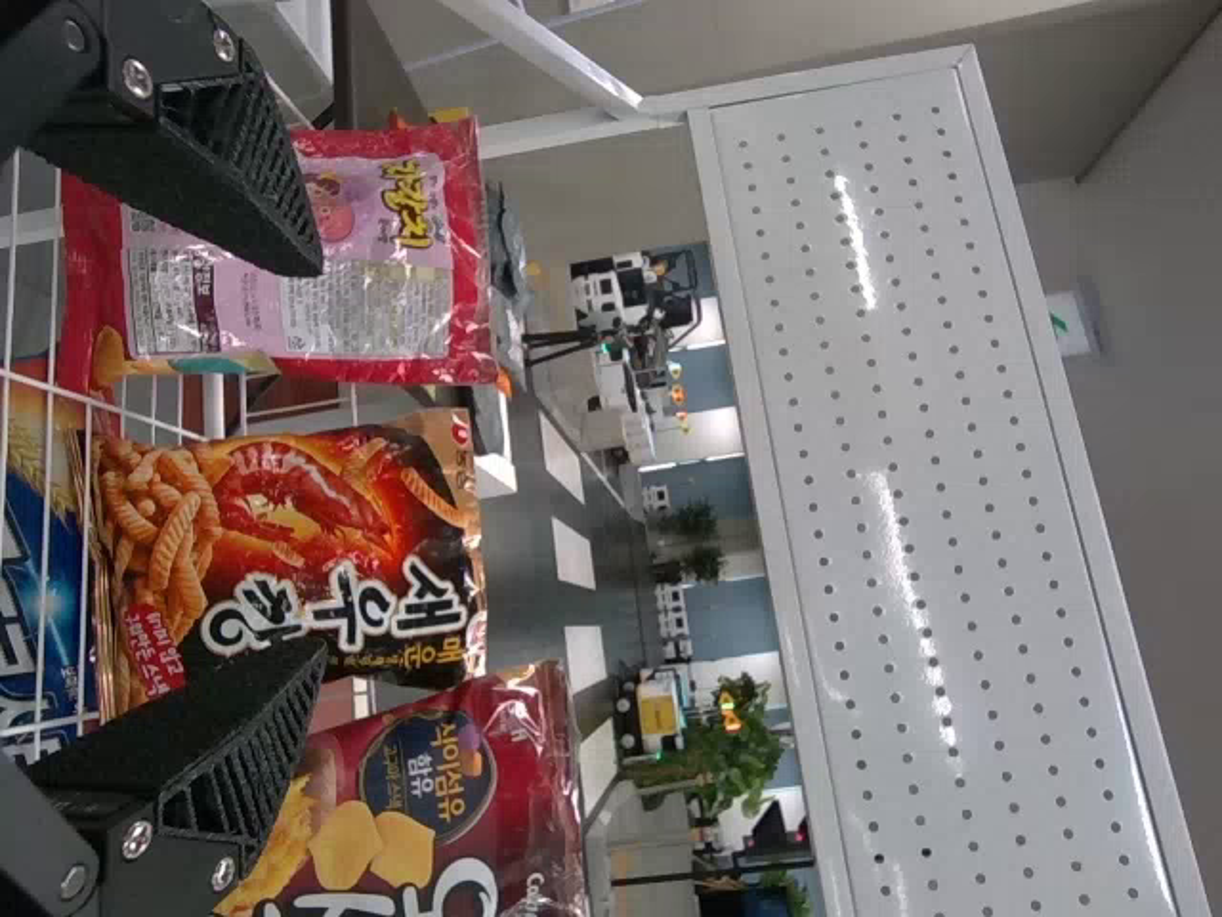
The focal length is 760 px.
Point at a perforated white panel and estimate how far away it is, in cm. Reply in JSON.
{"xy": [917, 480], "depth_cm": 42.5}
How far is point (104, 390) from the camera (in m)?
0.404
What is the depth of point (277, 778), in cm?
13.3
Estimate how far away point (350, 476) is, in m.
0.396
